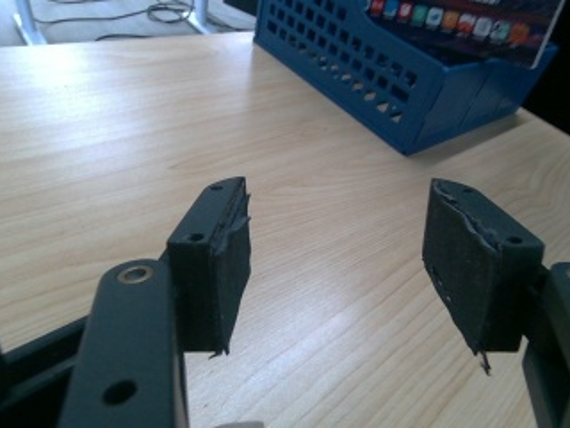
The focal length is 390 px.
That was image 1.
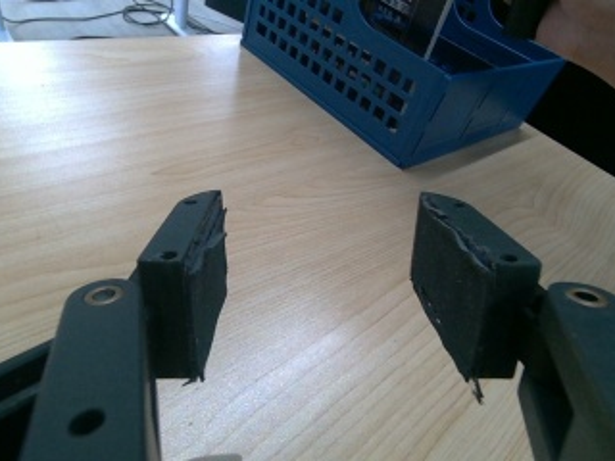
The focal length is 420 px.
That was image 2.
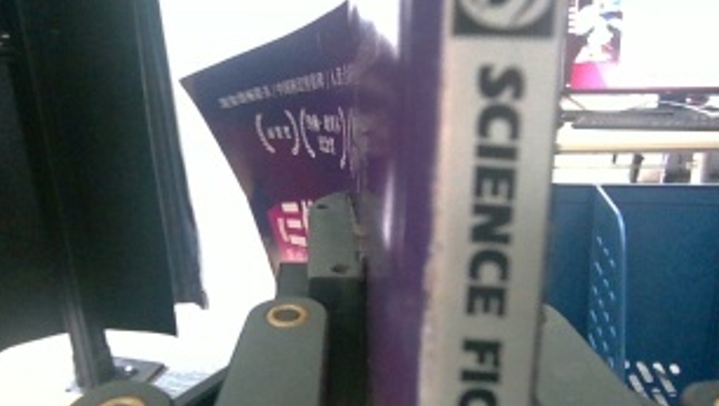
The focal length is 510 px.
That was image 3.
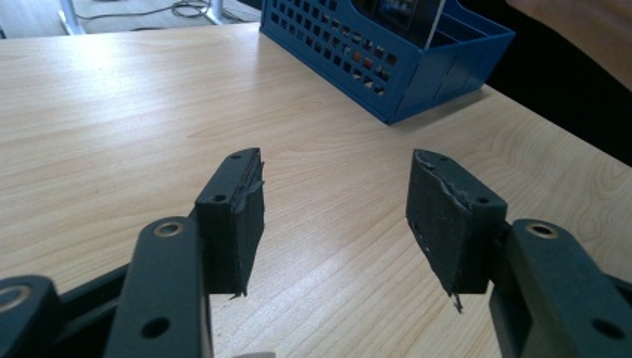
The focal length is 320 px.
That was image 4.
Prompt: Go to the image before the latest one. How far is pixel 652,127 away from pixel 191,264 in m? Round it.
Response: Somewhere around 1.67 metres.

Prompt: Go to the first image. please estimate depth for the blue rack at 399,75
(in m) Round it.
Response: Around 0.35 metres.

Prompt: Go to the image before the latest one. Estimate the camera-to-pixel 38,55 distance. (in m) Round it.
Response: It's roughly 1.33 metres from the lens.

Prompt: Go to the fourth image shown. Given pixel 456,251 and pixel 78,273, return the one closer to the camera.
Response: It's pixel 456,251.

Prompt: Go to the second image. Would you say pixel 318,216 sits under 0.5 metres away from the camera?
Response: yes

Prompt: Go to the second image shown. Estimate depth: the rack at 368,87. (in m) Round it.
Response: It's 0.38 metres away.

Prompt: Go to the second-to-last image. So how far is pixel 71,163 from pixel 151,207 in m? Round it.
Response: roughly 0.27 metres

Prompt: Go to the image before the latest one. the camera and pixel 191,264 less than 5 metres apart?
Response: yes

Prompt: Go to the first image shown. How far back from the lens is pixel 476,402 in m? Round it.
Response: 0.20 metres.

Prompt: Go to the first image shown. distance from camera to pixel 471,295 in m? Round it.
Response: I'd estimate 0.08 metres.

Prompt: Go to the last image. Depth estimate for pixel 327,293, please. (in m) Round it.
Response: Roughly 0.21 metres.

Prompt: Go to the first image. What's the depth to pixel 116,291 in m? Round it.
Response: 0.07 metres, roughly.

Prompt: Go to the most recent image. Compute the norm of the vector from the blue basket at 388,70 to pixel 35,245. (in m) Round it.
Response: They're about 0.33 metres apart.

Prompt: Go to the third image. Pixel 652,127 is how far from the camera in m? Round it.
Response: Approximately 1.48 metres.

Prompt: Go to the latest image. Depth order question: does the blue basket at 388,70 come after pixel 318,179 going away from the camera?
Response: yes

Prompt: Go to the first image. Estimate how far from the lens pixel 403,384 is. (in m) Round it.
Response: The depth is 0.20 metres.

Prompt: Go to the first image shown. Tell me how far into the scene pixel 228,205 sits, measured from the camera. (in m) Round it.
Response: It's 0.10 metres away.

